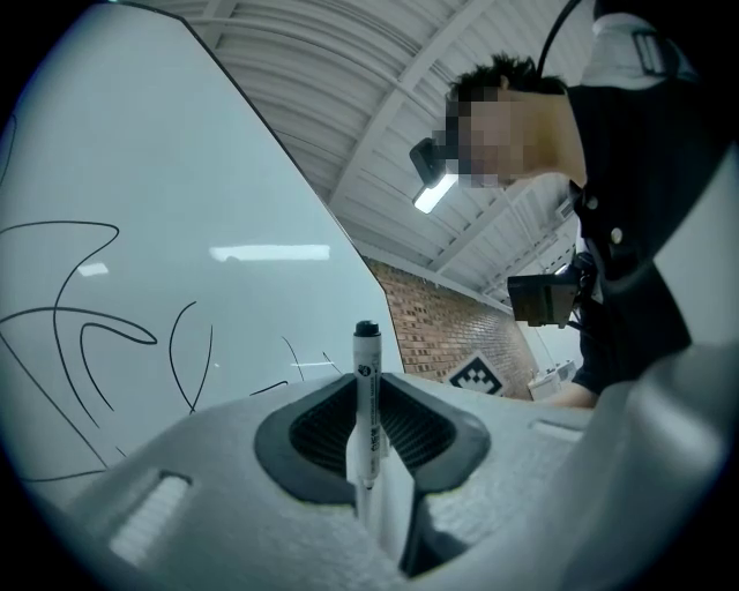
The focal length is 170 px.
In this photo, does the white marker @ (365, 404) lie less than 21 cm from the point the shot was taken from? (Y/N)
Y

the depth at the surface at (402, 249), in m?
2.53 m

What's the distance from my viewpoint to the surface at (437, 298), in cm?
243 cm

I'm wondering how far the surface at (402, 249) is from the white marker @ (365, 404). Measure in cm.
258 cm

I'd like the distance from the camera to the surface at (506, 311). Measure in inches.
150 in

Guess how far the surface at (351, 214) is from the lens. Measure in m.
1.93 m

